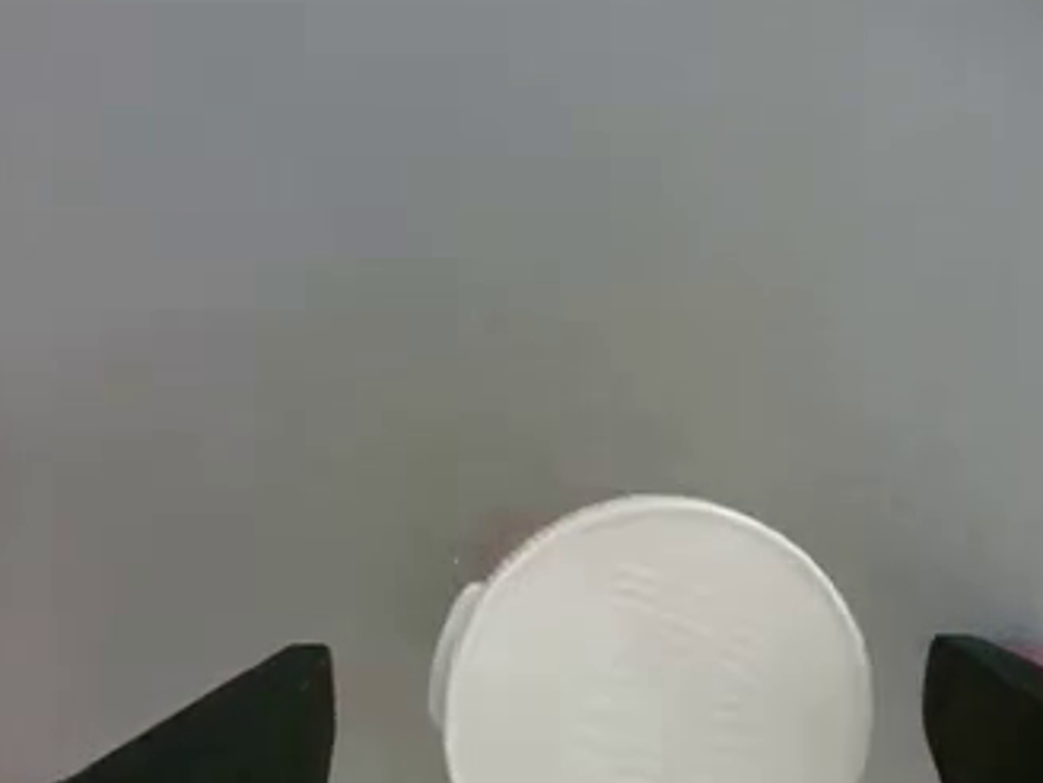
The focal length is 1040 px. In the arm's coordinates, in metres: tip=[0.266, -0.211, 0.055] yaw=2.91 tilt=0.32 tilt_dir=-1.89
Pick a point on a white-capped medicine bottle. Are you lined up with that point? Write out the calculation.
White-capped medicine bottle: at (653, 708)
Going straight down, the gripper lands at: (653, 690)
Error right in the picture ≈ -0.001 m
Error up in the picture ≈ -0.002 m
Picture right, in the arm's axes = (cos(yaw), sin(yaw)) = (cos(2.91), sin(2.91)) = (-0.973, 0.230)
Picture up, in the arm's axes = (-sin(yaw), cos(yaw)) = (-0.230, -0.973)
Move = error right × picture right + error up × picture up = -0.001 × (-0.973, 0.230) + (-0.002) × (-0.230, -0.973) = (0.001, 0.002) m
New position = tip + move = (0.266, -0.211) + (0.001, 0.002) = (0.267, -0.209) m
Length of the move = √(0.001² + 0.002²) = 0.002 m
Lined up (within 0.02 m)? 0.002 < 0.02, so yes
